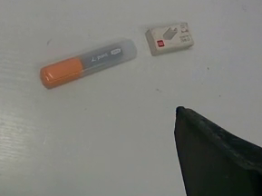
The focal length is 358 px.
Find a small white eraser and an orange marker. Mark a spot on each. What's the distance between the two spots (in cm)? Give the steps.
Small white eraser: at (171, 38), depth ≈ 43.4 cm
Orange marker: at (88, 63), depth ≈ 40.0 cm
Offset across the image ≈ 10.6 cm
Depth offset = 43.4 − 40.0 = 3.4 cm
Straight-line distance = √(offset across the image² + depth offset²) = √(10.6² + 3.4²) = 11.1 cm
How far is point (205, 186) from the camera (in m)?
0.108
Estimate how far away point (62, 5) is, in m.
0.426
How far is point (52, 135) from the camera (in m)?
0.382
